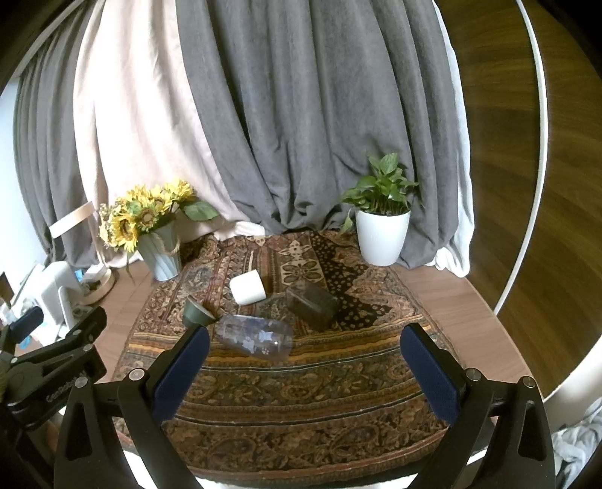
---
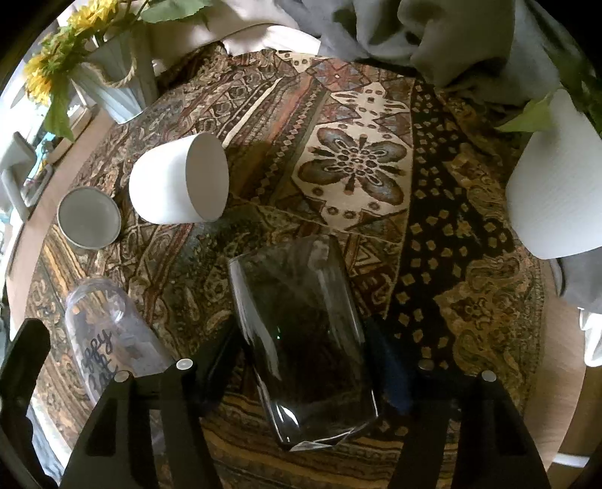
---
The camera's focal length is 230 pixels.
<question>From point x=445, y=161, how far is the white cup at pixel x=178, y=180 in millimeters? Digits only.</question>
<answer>240</answer>
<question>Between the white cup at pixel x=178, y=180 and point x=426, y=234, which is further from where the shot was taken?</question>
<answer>point x=426, y=234</answer>
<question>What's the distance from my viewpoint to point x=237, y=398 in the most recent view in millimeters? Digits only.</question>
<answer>132</answer>
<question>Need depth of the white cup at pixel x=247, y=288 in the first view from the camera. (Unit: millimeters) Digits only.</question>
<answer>466</answer>
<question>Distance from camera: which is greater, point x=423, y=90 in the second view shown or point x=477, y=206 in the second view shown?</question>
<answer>point x=423, y=90 in the second view shown</answer>
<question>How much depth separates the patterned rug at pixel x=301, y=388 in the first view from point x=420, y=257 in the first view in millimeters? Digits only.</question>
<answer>224</answer>
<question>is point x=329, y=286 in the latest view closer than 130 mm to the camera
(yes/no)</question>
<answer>Yes.</answer>
